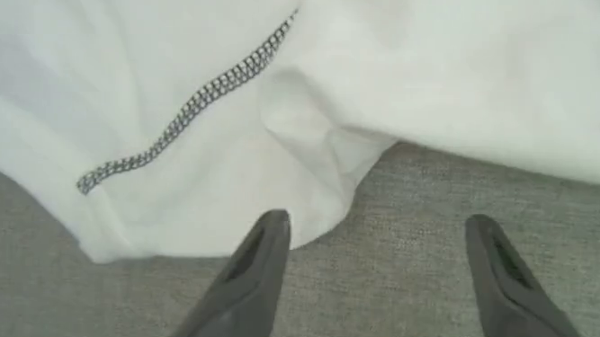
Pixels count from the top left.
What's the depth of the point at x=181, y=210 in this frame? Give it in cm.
17.3
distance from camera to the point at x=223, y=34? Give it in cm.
17.3
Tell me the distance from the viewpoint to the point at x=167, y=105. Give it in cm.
17.9
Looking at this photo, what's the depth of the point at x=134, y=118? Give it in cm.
18.3
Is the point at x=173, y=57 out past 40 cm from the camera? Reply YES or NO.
NO
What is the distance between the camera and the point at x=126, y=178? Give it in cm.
17.8
